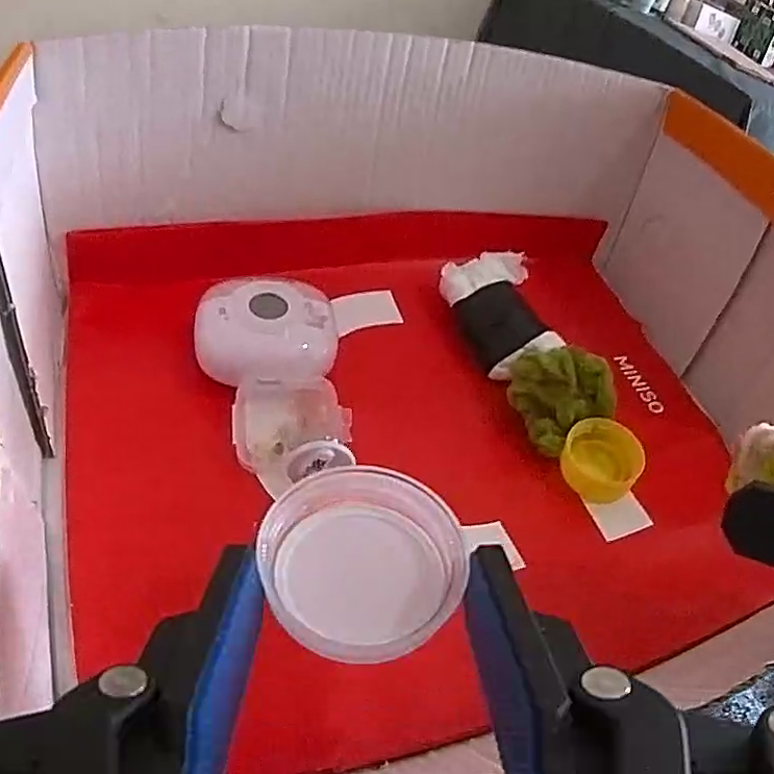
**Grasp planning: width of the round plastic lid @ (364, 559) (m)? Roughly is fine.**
about 0.04 meters

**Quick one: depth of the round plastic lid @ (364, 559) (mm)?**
about 129 millimeters

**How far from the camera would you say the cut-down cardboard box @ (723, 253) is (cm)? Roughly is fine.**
about 25 centimeters

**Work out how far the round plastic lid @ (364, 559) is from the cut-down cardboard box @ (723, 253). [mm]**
about 219 millimeters

